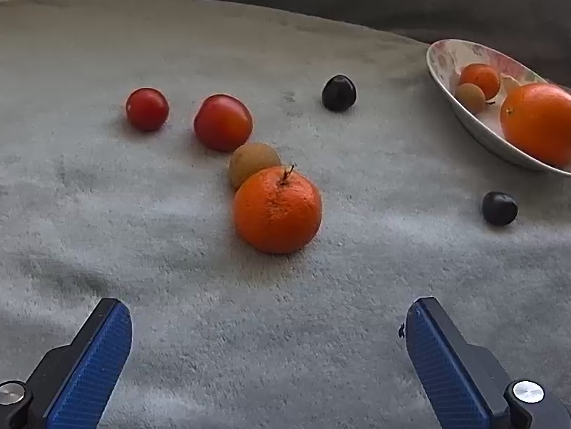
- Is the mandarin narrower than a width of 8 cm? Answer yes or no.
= Yes
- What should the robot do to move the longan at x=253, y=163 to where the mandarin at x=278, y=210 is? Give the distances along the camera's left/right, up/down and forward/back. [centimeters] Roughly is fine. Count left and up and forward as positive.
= (-1, -2, -3)
